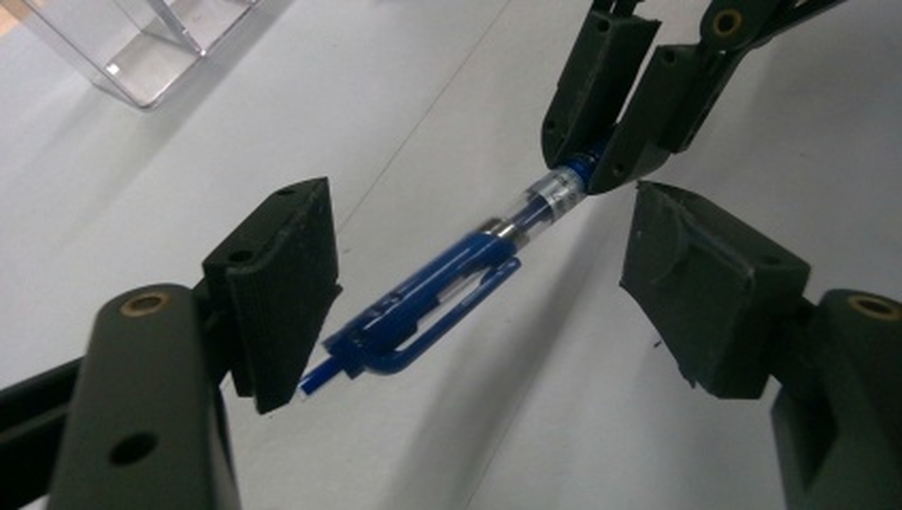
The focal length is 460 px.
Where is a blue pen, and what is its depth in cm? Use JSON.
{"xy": [371, 345], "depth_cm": 10.3}
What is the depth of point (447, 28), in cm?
22.5
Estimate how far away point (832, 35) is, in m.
0.186
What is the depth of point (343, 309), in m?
0.169
